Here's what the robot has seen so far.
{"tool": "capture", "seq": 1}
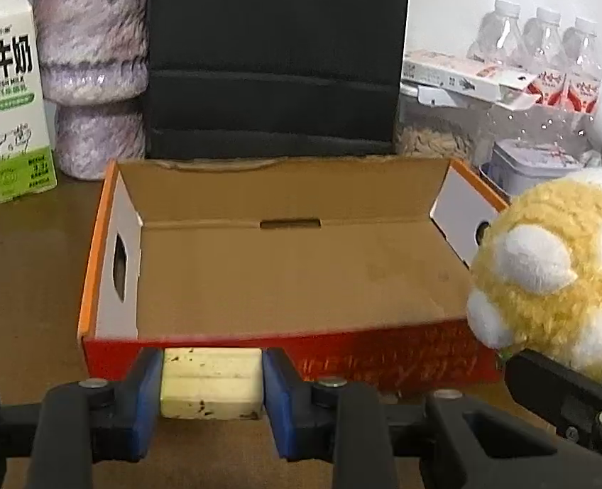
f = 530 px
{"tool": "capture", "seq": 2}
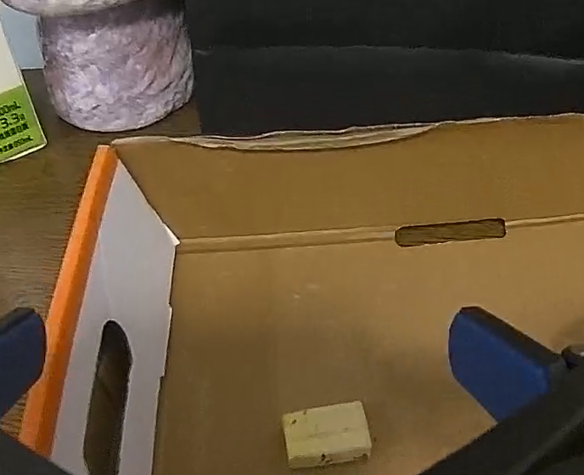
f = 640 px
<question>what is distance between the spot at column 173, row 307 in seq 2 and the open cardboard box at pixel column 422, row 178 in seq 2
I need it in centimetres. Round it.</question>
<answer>approx. 13cm</answer>
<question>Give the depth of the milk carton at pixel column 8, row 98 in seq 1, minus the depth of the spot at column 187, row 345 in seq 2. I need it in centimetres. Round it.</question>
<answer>17cm</answer>
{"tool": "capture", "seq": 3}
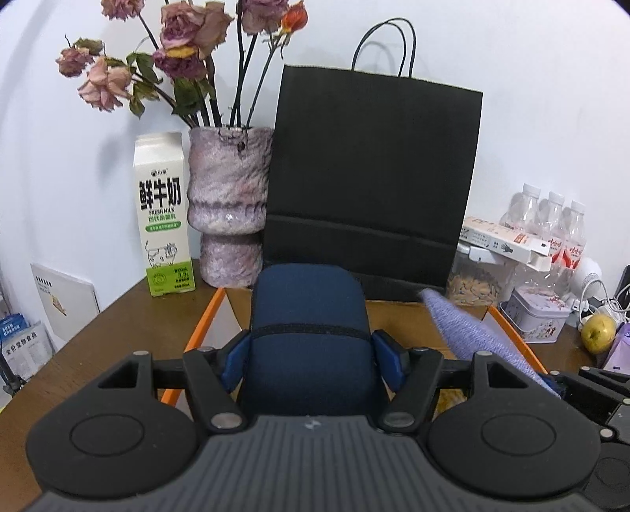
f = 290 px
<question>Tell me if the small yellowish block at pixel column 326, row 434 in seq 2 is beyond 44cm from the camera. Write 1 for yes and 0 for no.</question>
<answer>0</answer>
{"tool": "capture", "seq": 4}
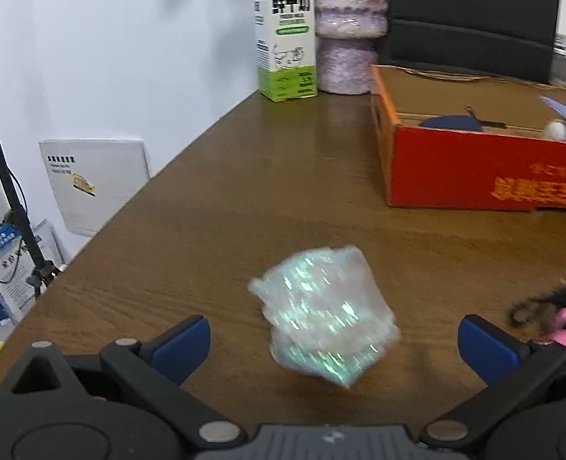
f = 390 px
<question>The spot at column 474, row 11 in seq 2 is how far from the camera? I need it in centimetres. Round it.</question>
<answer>approx. 32cm</answer>
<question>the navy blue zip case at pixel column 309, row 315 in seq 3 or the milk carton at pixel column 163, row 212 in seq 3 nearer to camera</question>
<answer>the navy blue zip case</answer>
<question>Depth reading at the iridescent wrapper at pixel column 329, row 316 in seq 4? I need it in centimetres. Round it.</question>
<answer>approx. 15cm</answer>
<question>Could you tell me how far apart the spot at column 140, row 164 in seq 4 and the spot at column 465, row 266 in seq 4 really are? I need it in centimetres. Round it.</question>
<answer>approx. 86cm</answer>
